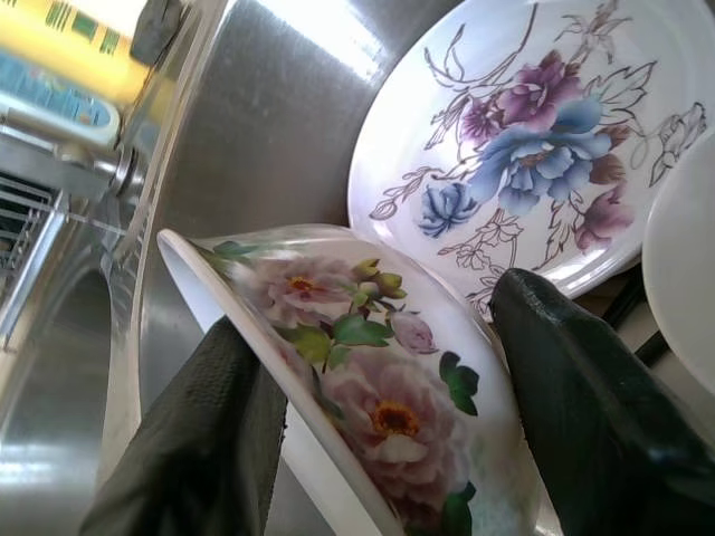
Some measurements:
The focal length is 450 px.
Question: I'd like the distance from the camera to the flowered plate at (535, 145). I need it in inches.
Answer: 8.7 inches

Question: I'd like the distance from the camera to point (364, 96). I need it in inches.
Answer: 11.6 inches

Question: I'd like the distance from the camera to point (268, 151). I need it in inches.
Answer: 10.9 inches

Question: I'd like the distance from the camera to point (599, 324). I need it in inches.
Answer: 2.9 inches

Question: I'd like the distance from the camera to point (526, 89). I need it in inches.
Answer: 9.0 inches

Question: I'd like the distance from the camera to point (26, 137). I need it in inches.
Answer: 10.0 inches

Question: Between point (661, 108) and point (141, 337), which is nearer the lens?
Answer: Point (661, 108)

